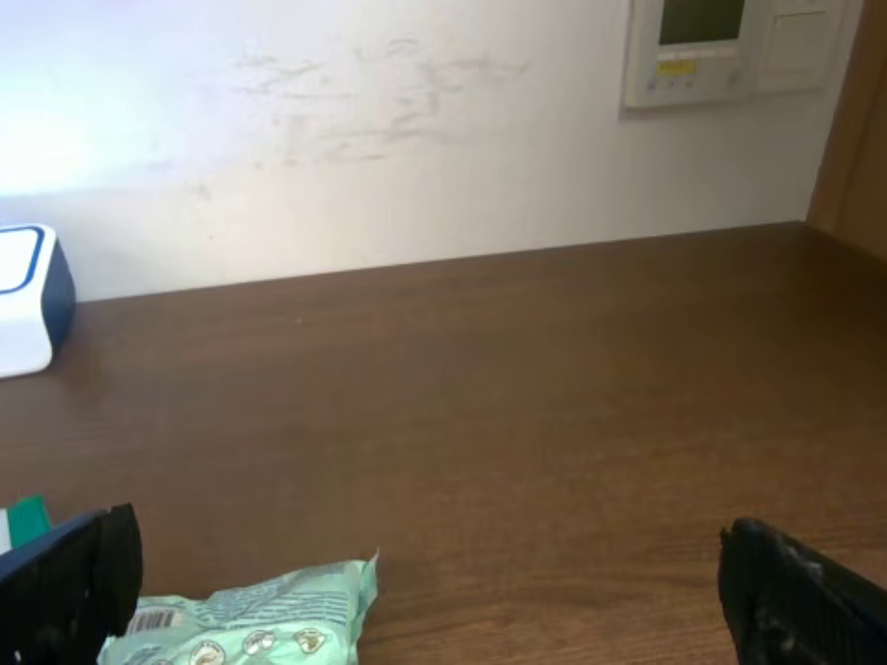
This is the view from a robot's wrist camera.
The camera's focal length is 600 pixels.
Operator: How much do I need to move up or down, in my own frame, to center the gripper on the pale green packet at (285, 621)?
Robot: 120 mm down
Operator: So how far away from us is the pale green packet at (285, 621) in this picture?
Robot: Approx. 222 mm
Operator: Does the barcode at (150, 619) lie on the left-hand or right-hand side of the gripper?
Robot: Left
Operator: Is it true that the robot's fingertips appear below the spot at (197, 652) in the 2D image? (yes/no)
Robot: No
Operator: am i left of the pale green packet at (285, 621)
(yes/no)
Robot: No
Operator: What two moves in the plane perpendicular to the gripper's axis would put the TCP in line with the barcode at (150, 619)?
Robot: 110 mm left, 140 mm down
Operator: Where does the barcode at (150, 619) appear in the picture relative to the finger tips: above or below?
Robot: Below
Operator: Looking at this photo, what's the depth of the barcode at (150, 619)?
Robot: Approx. 246 mm
